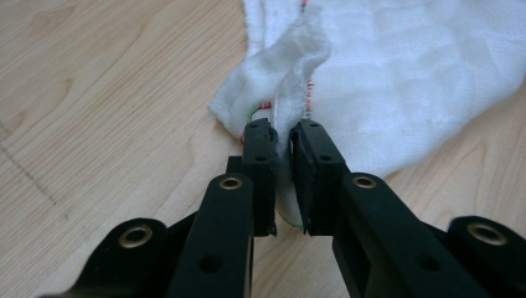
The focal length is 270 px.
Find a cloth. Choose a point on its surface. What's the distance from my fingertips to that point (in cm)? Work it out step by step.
Where the fingertips would meet: pixel (287, 164), depth ≈ 11.2 cm
Cloth: pixel (383, 80), depth ≈ 13.4 cm
Ahead = object depth − fingertip depth = 13.4 − 11.2 = 2.2 cm
Right of the fingertips ≈ 5.1 cm
Down from the fingertips ≈ -4.1 cm
Distance = √(ahead² + right² + down²) = √(2.2² + 5.1² + (-4.1)²) = 6.9 cm
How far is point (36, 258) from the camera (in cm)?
12.5
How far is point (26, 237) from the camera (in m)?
0.129
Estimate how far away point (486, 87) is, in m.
0.123
